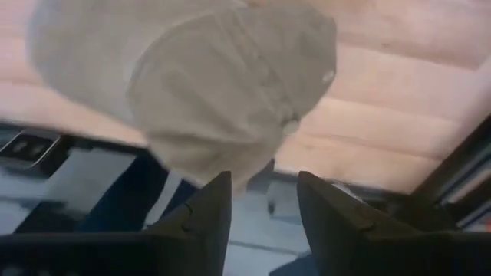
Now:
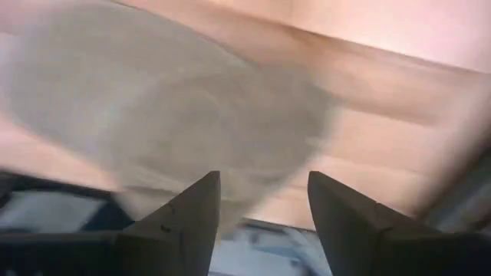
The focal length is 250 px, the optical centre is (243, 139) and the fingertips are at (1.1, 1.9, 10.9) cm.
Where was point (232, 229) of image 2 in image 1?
[257, 179]
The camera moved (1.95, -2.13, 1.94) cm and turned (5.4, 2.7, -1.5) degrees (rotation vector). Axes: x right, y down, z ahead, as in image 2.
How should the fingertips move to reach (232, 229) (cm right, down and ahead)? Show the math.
In image 1: (257, 179)
Lens distortion: small
Corrected for the turn = (257, 179) rotated by (-5.4, -2.7, 1.5) degrees = (244, 204)
Parallax in y = 204 - 229 = -25 px
Pixels from centre = 204 - 139 = 65 px
Depth = (focal length * move down - pixels from centre * move ahead) / parallax = (250 * (-2.13) - 65 * 1.94) / (-25) = (-532.5 - 126.1) / (-25) = -658.6 / (-25) = 26.3 cm
Right of the camera = (x - centre x) * depth / focal length = (232 - 243) * 26.3 / 250 = -1.2 cm
Down from the camera = (y - centre y) * depth / focal length = (229 - 139) * 26.3 / 250 = 9.5 cm
Offset = (right, down, depth) - fingertips = (-1.2, 9.5, 26.3) - (1.1, 1.9, 10.9) = (-2.3, 7.6, 15.4) cm
Between the fingers? no
